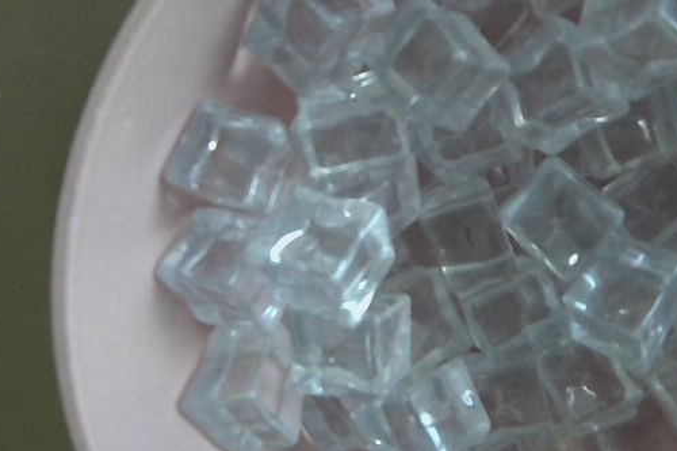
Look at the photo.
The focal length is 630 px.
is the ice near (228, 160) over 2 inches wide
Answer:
no
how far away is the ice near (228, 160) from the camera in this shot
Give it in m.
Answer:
~0.139 meters
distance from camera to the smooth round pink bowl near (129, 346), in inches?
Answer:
~5.0 inches
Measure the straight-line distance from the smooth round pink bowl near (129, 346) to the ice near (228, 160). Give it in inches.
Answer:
~1.7 inches
